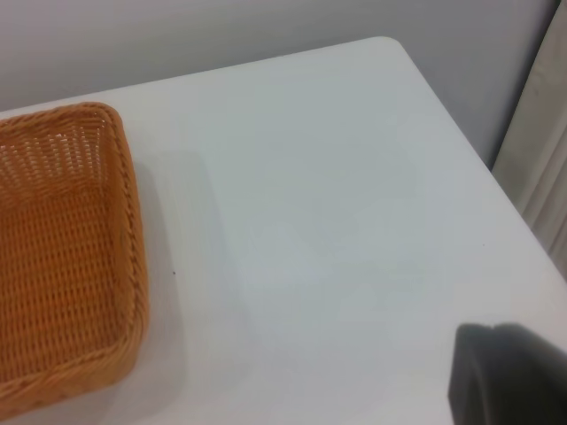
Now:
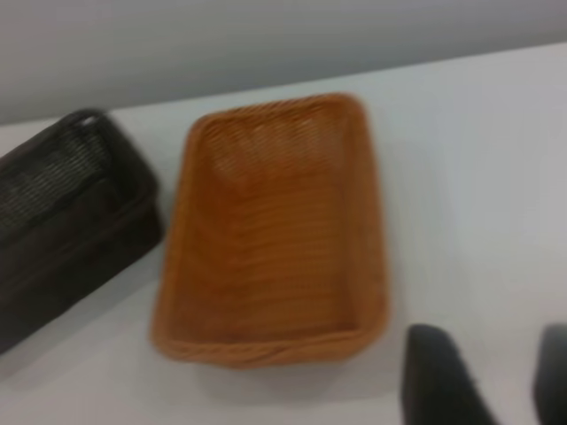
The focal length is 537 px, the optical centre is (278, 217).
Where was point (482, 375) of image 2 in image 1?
[252, 340]
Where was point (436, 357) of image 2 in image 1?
on the gripper
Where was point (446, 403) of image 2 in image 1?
on the gripper
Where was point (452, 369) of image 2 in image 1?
on the gripper
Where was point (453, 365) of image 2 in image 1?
on the gripper
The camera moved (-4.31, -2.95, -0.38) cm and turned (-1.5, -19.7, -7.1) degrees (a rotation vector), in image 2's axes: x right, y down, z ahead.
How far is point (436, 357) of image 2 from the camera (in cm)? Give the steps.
Match in image 1: it moves with the camera, so can't triangulate
Depth by eye ≈ 10.5 cm
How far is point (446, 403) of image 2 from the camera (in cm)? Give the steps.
Match in image 1: it moves with the camera, so can't triangulate
Depth by eye ≈ 8.9 cm
